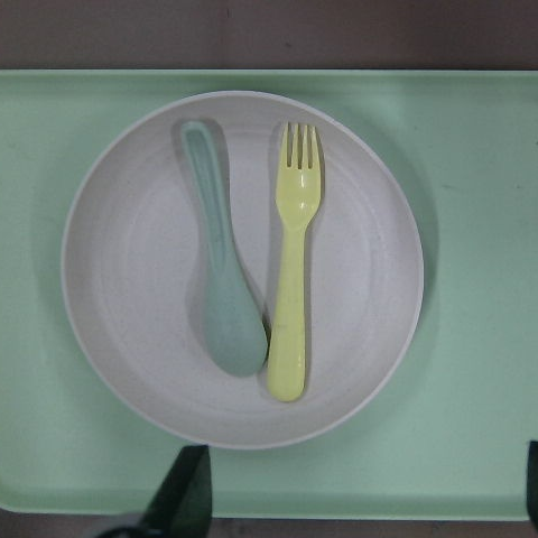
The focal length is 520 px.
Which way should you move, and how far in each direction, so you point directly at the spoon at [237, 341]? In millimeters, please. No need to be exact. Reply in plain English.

Lining the jaws up with the spoon at [237, 341] requires a translation of 66 mm to the left and 1 mm up.

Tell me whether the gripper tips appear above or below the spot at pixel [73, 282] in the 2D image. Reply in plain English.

The gripper tips appear below the spot at pixel [73, 282] in the 2D image.

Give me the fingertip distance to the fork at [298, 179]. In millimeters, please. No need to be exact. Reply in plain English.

The straight-line distance between the gripper tips and the fork at [298, 179] is 169 mm.

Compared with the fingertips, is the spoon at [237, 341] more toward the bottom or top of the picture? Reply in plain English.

The spoon at [237, 341] is nearer the top of the picture than the fingertips.

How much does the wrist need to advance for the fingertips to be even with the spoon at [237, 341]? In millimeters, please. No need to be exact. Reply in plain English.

The gripper's remaining advance to be level with the spoon at [237, 341] is 145 mm.

